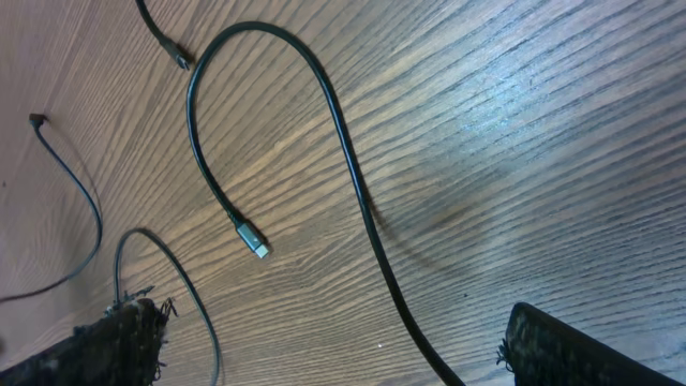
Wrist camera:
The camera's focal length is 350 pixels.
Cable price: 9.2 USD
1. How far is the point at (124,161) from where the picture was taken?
32.8cm from the camera.
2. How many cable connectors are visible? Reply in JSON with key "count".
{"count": 3}
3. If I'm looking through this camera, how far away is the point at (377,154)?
The point at (377,154) sits about 18.9cm away.
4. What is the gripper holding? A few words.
Nothing at all
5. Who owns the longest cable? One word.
Unknown
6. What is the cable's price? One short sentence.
The cable's price is 9.2 USD.
